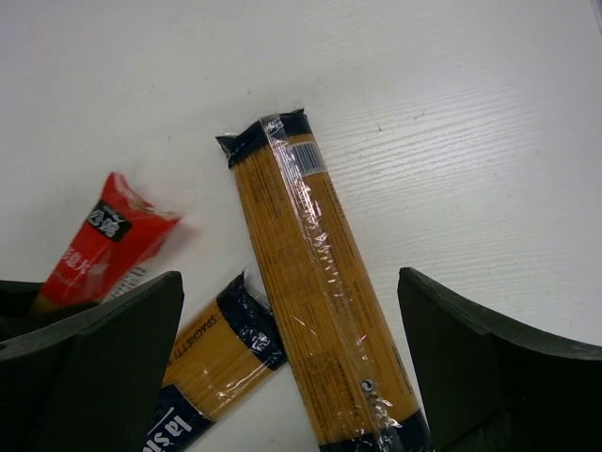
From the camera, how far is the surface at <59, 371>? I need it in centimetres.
~7.3 cm
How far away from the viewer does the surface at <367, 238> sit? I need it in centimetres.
~30.0 cm
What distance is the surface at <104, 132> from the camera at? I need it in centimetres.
~36.9 cm
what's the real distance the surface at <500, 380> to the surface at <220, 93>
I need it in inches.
~13.2 in
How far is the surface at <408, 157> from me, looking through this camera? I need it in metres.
~0.302 m
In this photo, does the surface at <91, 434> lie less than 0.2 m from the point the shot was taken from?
Yes
